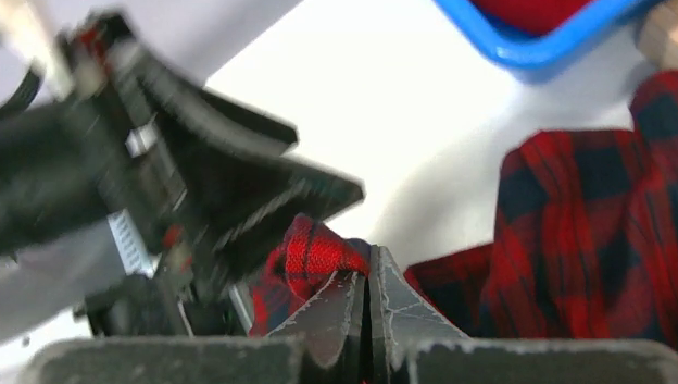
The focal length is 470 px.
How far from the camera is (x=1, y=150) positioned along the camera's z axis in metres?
0.185

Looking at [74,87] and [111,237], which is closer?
[74,87]

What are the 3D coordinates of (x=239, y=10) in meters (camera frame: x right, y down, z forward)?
(-0.118, -0.218, 0.578)

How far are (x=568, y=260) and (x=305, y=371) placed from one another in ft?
1.127

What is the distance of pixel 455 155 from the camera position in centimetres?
44.5

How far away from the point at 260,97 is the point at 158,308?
0.868 feet

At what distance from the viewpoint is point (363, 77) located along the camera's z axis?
0.504m

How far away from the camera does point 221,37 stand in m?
0.598

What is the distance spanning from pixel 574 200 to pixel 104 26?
32.6 centimetres

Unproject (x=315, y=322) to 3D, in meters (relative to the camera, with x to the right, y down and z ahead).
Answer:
(-0.004, 0.024, 0.085)

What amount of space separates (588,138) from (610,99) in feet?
0.192

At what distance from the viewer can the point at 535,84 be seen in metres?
0.423

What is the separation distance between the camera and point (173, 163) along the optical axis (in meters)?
0.169

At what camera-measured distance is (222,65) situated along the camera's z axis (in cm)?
59.0

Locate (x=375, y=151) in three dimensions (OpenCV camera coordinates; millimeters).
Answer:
(38, -41, 481)

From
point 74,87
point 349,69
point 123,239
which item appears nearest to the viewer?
point 74,87

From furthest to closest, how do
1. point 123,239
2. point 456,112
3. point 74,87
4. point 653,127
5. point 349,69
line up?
point 123,239 > point 349,69 > point 456,112 > point 653,127 > point 74,87

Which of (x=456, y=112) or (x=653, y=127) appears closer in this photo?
(x=653, y=127)

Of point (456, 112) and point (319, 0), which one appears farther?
point (319, 0)

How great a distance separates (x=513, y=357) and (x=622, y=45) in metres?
0.465

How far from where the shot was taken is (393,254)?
0.452 m

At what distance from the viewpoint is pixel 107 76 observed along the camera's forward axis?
0.569 ft
